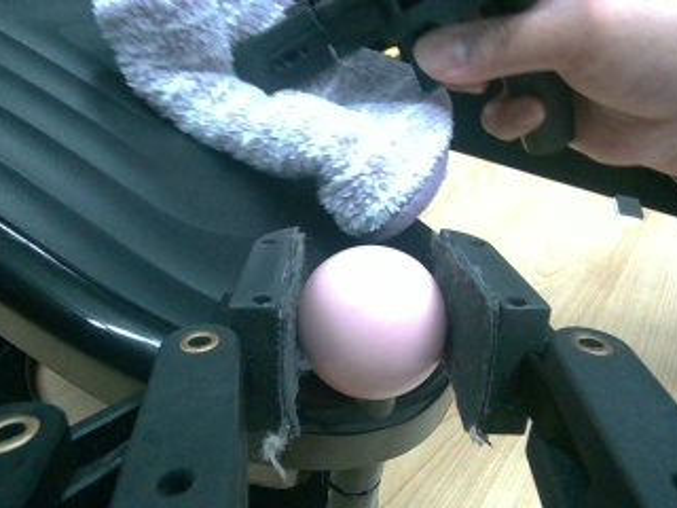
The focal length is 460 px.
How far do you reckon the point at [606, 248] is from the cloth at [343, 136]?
The segment joining the point at [606, 248] and the cloth at [343, 136] has a length of 32.2 cm.
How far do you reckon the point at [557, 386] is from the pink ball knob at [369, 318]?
The segment joining the point at [557, 386] and the pink ball knob at [369, 318] has a length of 3.3 cm.
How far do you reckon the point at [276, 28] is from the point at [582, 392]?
The segment joining the point at [276, 28] and the point at [582, 392] has a length of 16.3 cm.
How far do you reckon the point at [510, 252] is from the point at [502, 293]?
The segment joining the point at [510, 252] and the point at [502, 293] has a length of 32.4 cm.
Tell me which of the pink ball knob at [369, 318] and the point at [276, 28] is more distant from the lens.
Measured from the camera, the farther of the pink ball knob at [369, 318] and the point at [276, 28] is the point at [276, 28].
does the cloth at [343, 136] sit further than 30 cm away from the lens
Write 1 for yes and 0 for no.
0
